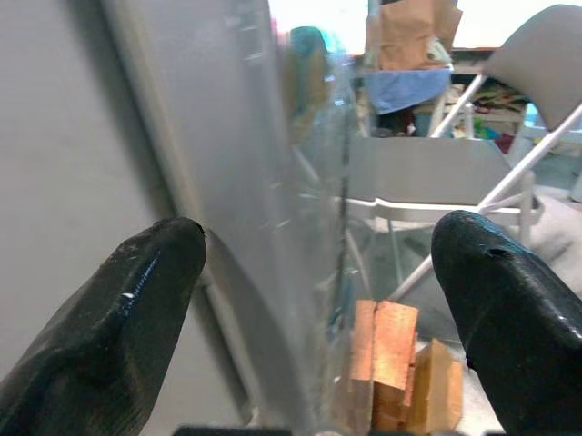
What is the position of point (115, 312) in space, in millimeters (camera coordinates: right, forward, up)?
(-29, 61, -16)

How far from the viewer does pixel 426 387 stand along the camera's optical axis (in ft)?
2.551

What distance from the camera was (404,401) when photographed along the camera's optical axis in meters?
0.698

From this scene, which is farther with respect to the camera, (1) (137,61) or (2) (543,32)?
(2) (543,32)

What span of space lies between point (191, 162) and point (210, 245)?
2.4cm

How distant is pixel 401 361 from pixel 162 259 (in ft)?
2.408

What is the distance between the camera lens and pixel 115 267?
0.071 meters

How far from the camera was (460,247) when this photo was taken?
8.6 cm

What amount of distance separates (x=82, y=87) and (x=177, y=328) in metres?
0.056

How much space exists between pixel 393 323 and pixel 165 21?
0.786 meters

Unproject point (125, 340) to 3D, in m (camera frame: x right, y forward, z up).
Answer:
(-0.028, 0.061, -0.021)

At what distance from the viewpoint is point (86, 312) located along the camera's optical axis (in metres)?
0.062

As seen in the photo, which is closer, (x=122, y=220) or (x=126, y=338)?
(x=126, y=338)

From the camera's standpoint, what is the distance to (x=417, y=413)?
753 mm

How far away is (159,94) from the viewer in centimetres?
8.3

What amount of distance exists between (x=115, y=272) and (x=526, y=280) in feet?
0.246

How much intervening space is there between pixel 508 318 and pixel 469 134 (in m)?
1.067

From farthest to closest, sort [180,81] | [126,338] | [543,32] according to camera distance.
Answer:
[543,32] > [180,81] > [126,338]

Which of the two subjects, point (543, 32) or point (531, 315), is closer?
point (531, 315)

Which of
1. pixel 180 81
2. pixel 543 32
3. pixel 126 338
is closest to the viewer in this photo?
pixel 126 338

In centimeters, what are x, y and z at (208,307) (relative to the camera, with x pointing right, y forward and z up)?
(-2.7, 11.5, -2.8)

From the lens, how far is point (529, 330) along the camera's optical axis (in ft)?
0.202

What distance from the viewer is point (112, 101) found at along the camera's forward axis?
8.2 cm
